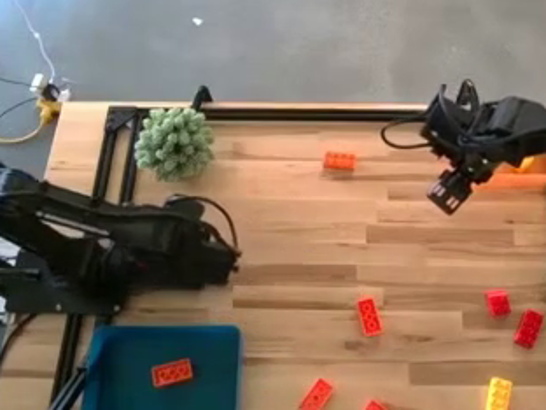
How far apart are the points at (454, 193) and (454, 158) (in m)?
0.057
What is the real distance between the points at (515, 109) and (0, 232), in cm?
71.8
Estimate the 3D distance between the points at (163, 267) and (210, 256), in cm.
7.9
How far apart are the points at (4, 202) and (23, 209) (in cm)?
2.2
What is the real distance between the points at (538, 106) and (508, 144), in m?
0.066
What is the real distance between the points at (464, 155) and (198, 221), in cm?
43.6
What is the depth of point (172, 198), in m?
0.889
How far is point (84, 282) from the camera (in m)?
0.913
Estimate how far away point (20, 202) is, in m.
0.665
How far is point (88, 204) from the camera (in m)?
0.710
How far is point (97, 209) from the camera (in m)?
0.714
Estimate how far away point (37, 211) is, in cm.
67.5
